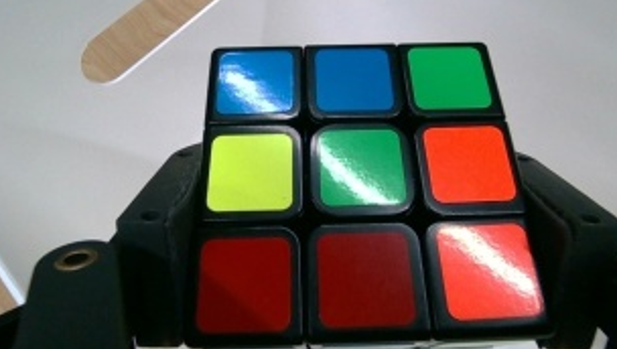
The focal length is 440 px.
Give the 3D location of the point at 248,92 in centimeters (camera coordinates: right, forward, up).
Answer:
(-1.1, 8.4, 1.6)

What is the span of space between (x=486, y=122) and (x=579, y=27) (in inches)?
4.22

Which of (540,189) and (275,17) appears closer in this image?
(540,189)

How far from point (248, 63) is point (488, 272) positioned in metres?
0.06

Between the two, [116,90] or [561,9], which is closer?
[561,9]

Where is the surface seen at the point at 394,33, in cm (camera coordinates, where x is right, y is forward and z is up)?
(4.4, 22.2, 7.2)

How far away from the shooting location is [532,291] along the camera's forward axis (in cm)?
7.0

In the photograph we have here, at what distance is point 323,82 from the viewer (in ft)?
0.28

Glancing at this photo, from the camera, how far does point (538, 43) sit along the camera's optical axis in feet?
0.56

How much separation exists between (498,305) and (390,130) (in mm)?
34

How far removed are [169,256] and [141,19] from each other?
12.00 inches

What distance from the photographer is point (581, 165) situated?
0.642 feet

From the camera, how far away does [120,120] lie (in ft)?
0.68

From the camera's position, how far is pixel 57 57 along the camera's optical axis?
16.6 cm

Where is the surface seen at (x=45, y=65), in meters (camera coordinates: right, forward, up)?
(-0.098, 0.164, 0.041)

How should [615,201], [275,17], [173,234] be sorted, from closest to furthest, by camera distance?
1. [173,234]
2. [615,201]
3. [275,17]

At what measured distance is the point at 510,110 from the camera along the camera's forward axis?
204 millimetres

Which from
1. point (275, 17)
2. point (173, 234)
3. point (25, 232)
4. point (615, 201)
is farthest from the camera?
point (275, 17)

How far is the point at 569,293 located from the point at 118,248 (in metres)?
0.07

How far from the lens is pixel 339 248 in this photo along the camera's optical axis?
0.07 m

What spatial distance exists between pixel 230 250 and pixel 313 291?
15 millimetres

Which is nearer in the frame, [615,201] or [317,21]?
[615,201]

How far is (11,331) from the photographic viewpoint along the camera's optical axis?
6.6 centimetres
